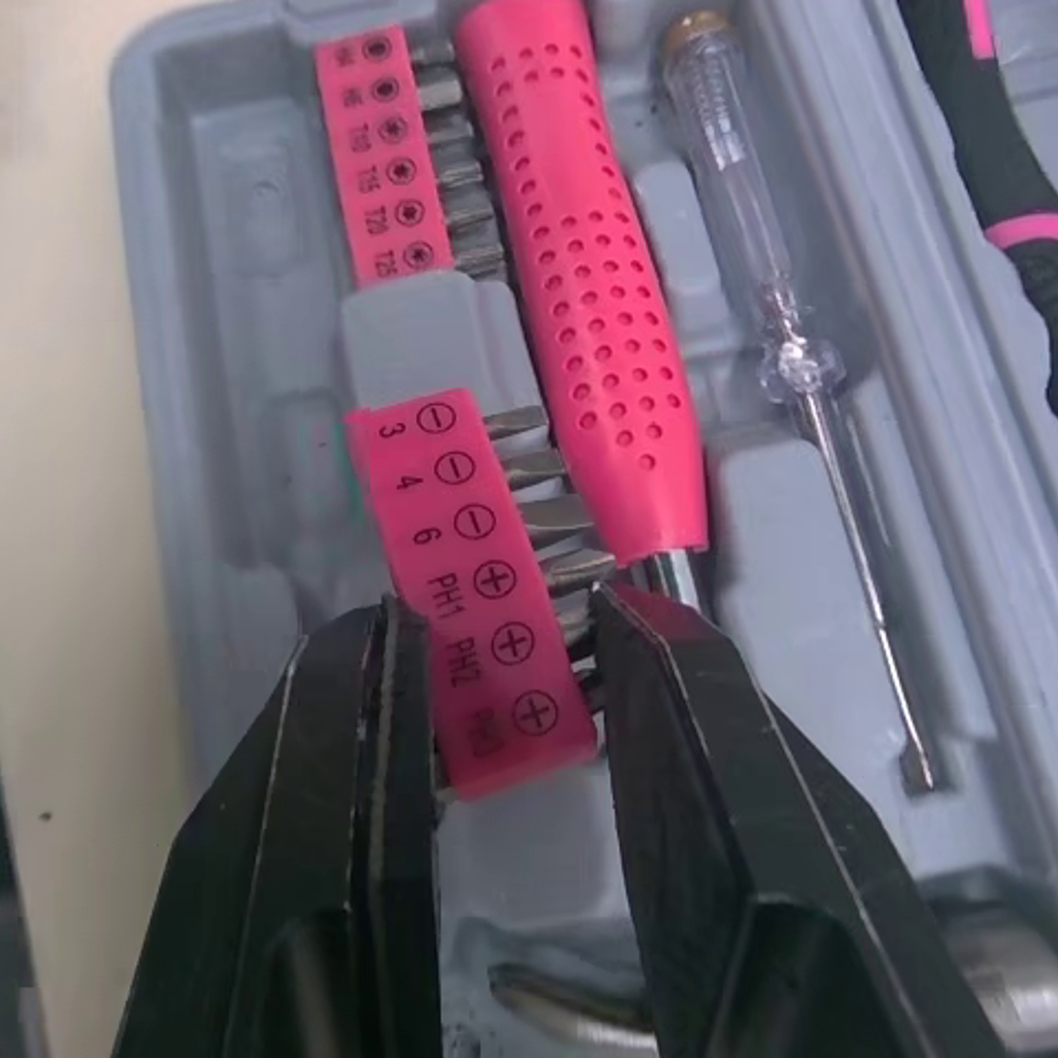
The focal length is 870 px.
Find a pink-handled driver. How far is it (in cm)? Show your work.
Pixel: (587, 267)
Edges: (521, 293), (651, 259)
Size in the image = √((651 - 521)² + (293 - 259)²) = 134 px
Actual size ≈ 2.0 cm
Depth = focal length · actual size / size in the image = 870 · 2.0 / 134 = 13.0 cm
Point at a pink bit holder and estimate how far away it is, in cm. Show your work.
Pixel: (463, 596)
Edges: (415, 398), (528, 776)
Size in the image = √((528 - 415)² + (776 - 398)²) = 395 px
Actual size ≈ 4.9 cm
Depth = focal length · actual size / size in the image = 870 · 4.9 / 395 = 10.8 cm
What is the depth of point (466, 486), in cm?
10.7
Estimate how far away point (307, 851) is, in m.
0.06
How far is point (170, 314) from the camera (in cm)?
13.4
